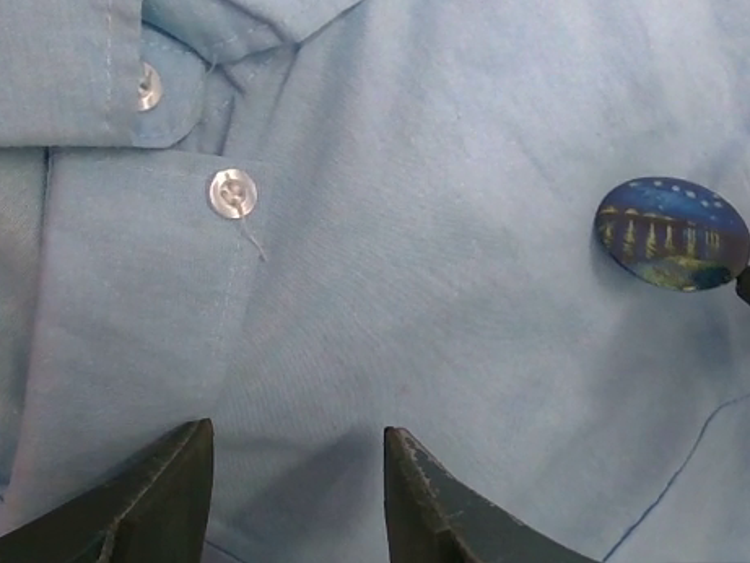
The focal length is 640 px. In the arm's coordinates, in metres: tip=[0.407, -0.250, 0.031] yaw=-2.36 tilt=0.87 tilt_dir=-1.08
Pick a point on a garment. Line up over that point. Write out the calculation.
Garment: at (430, 101)
Where the gripper would land: (285, 425)
Gap right in the picture ≈ 0.038 m
Gap up in the picture ≈ 0.084 m
Picture right, in the arm's axes = (cos(yaw), sin(yaw)) = (cos(-2.36), sin(-2.36)) = (-0.710, -0.704)
Picture up, in the arm's axes = (-sin(yaw), cos(yaw)) = (0.704, -0.710)
Move = gap right * picture right + gap up * picture up = 0.038 * (-0.710, -0.704) + 0.084 * (0.704, -0.710) = (0.032, -0.086) m
New position = tip + move = (0.407, -0.250) + (0.032, -0.086) = (0.439, -0.336) m
Distance to move = sqrt(0.032^2 + (-0.086)^2) = 0.092 m
Lined up already (within 0.02 m)? 0.092 >= 0.02, so no
